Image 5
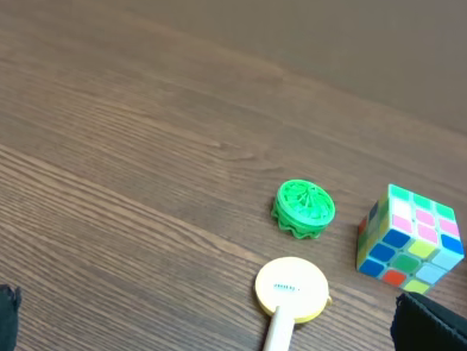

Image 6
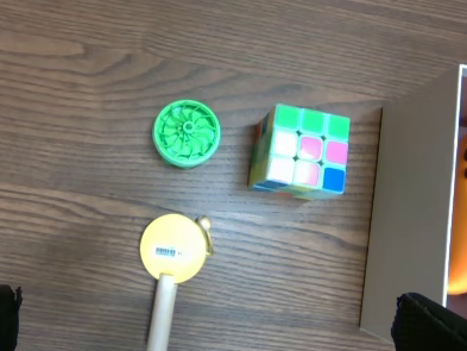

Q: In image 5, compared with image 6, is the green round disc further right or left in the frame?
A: right
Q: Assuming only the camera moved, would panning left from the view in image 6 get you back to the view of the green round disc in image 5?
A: yes
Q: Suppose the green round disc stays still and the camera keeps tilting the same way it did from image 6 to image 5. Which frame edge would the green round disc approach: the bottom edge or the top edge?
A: the bottom edge
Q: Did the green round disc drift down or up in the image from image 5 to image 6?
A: up
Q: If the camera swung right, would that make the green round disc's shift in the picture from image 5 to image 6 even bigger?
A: yes
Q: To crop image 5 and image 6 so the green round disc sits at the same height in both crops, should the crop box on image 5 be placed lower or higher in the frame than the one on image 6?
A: lower
